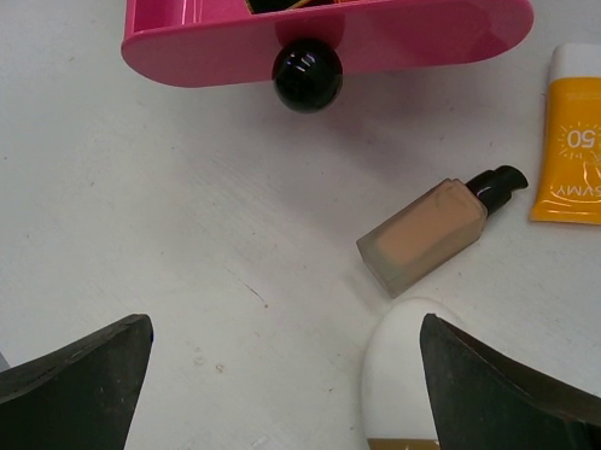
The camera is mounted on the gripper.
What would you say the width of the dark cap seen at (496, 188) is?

About 2.0cm across.

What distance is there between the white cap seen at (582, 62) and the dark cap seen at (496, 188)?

Close to 10.2cm.

